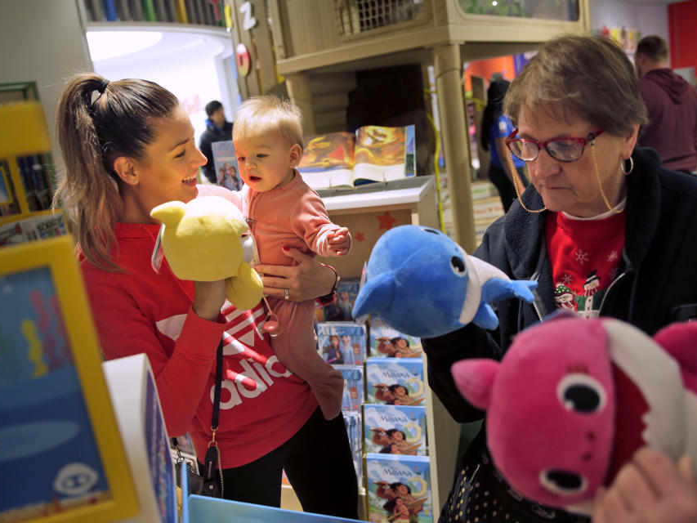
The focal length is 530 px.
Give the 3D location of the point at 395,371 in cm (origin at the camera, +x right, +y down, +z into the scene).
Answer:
(16, 39, 189)

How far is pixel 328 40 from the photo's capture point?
6.47ft

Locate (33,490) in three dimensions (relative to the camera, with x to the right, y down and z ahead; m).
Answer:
(-0.28, 0.20, 0.47)

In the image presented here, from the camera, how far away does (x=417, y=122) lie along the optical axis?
2.37m

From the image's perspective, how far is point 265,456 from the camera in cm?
116

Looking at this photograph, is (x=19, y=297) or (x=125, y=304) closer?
(x=19, y=297)

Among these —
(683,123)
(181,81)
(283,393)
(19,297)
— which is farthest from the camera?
(181,81)

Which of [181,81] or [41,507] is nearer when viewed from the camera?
[41,507]

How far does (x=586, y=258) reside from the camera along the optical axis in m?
1.04

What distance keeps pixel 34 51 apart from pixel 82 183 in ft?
8.70

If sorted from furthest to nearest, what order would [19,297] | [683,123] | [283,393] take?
[683,123]
[283,393]
[19,297]

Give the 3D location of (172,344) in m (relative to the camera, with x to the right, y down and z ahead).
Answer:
(-0.34, 0.16, 1.02)

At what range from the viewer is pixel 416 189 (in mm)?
1726

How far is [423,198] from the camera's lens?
1.80 metres

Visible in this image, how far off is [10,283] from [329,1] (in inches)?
70.6

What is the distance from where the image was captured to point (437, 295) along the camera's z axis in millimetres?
640

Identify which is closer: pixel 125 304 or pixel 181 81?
pixel 125 304

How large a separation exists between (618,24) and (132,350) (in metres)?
9.20

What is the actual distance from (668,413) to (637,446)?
4 cm

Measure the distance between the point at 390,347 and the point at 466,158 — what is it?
77 cm

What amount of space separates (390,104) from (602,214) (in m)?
1.46

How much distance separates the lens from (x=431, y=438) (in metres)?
1.82

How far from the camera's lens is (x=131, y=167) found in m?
1.01
